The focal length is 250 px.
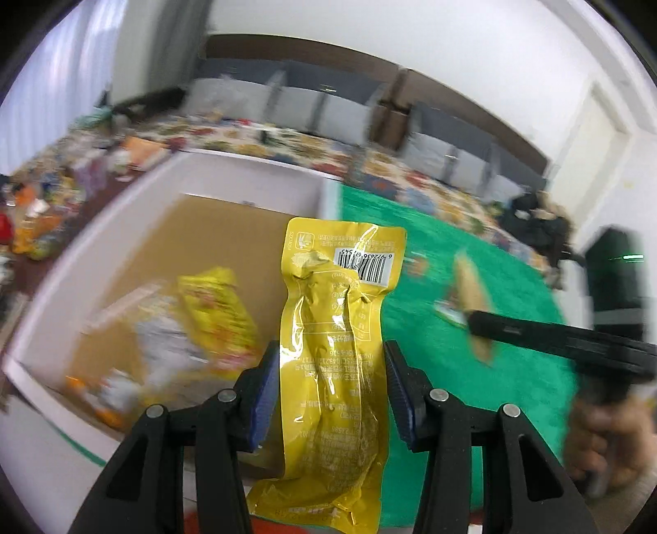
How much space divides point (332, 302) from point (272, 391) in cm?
4.8

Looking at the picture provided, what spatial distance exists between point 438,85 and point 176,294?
65.16 inches

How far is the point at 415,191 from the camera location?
1.035m

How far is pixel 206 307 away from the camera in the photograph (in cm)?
30.1

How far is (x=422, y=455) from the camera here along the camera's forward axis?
25.3 cm

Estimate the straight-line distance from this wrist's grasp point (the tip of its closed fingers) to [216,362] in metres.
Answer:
0.187

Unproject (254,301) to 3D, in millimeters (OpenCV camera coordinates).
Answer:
(-108, 28, 346)

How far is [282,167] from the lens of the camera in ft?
1.386

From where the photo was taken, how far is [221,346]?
0.892 feet

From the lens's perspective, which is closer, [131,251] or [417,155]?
[131,251]

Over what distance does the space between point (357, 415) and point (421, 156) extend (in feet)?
4.782

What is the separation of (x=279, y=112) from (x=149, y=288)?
4.026 feet

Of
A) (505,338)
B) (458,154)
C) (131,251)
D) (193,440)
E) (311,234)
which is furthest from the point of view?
(458,154)

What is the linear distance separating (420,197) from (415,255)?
59.0cm

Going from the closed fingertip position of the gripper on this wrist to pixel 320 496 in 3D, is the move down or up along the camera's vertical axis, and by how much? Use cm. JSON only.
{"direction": "down", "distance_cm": 5.9}

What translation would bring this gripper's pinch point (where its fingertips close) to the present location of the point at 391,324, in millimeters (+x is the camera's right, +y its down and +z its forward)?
(95, 32, 259)

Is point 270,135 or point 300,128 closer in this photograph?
point 270,135

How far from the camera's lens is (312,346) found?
0.111 m

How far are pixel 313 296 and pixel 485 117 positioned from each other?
177.5cm

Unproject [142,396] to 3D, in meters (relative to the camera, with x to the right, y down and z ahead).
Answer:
(-0.197, 0.119, 0.188)

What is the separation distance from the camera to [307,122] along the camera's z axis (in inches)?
44.80

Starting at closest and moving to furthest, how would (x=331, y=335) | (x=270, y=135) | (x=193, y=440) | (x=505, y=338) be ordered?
(x=193, y=440) → (x=331, y=335) → (x=505, y=338) → (x=270, y=135)

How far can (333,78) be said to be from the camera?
103.5 cm

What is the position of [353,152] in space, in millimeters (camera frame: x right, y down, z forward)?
(110, -647, 1149)

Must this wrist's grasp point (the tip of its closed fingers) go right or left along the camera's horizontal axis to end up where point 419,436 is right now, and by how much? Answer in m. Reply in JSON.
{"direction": "right", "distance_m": 0.028}

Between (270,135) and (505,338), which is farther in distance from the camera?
(270,135)

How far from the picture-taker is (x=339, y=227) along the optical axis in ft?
0.457
